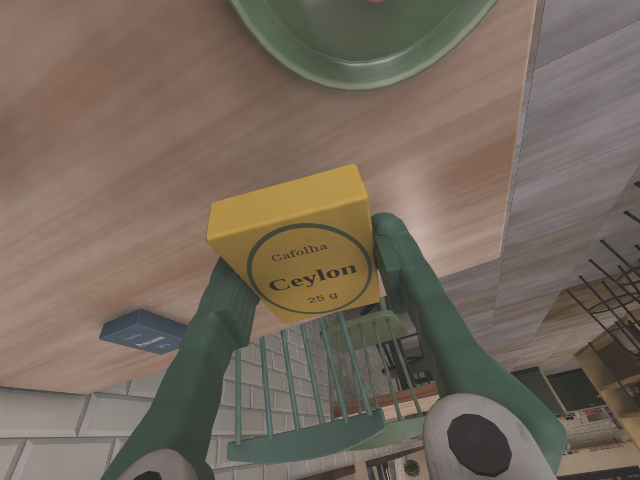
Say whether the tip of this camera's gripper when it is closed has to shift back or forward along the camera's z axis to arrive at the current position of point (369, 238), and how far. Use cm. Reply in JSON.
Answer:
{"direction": "back", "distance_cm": 2.8}

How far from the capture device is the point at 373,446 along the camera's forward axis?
0.948m

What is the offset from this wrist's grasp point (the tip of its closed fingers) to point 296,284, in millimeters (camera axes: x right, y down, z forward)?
(-7, 11, -8)

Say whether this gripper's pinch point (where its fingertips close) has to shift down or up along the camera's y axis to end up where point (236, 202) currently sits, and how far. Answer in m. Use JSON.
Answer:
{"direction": "up", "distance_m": 0.024}

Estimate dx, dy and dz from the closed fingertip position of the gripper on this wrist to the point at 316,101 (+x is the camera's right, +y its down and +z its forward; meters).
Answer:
(0.002, -0.091, 0.025)

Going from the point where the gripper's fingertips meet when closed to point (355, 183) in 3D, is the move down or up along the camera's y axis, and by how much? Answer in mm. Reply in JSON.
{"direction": "up", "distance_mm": 29}

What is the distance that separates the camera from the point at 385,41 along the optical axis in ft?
0.436

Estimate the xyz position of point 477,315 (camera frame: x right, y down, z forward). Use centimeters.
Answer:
(162.6, 78.0, 283.2)

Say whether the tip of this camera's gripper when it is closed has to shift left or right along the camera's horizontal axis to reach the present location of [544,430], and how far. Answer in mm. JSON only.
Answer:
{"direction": "right", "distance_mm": 44}

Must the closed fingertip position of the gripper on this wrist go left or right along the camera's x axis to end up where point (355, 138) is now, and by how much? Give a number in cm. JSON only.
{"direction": "right", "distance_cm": 2.8}

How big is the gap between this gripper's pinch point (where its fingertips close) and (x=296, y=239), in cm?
3.5

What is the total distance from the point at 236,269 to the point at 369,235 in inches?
2.17

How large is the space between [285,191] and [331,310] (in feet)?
0.267

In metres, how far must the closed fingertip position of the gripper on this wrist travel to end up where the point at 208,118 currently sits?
0.103

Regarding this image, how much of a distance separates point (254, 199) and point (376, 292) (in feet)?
0.267

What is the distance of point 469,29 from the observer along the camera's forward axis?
12.8cm

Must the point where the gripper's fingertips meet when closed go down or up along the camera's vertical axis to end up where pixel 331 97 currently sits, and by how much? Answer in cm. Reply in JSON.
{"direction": "up", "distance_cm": 9.3}

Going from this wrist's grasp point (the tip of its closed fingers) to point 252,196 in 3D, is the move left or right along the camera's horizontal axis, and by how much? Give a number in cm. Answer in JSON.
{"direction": "left", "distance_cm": 2.1}

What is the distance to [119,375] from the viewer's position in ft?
1.547

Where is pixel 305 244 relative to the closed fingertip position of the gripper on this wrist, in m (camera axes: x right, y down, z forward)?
(-0.001, -0.008, -0.030)
